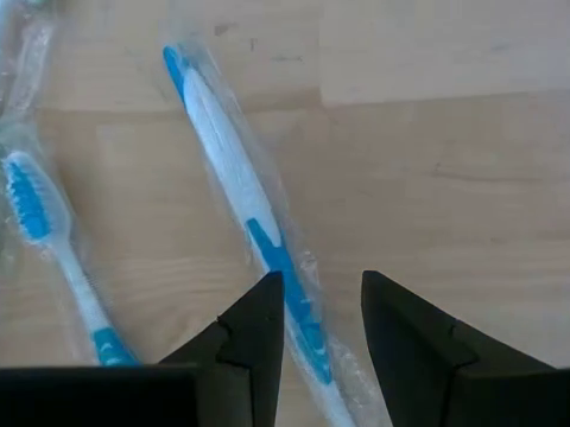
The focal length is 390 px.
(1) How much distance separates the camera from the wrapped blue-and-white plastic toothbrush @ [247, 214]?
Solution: The wrapped blue-and-white plastic toothbrush @ [247, 214] sits about 13 cm away.
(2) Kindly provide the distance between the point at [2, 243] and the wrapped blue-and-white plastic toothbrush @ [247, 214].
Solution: Best guess: 10 cm.
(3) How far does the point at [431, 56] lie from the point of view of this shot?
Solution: Depth: 12 cm.
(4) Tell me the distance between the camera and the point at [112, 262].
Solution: Depth: 14 cm.
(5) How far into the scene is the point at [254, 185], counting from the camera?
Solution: The point at [254, 185] sits about 13 cm away.
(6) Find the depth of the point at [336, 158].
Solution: It's roughly 13 cm from the lens.
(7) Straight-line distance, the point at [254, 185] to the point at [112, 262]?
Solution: That's roughly 6 cm.
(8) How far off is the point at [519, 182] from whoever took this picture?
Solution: About 12 cm from the camera.
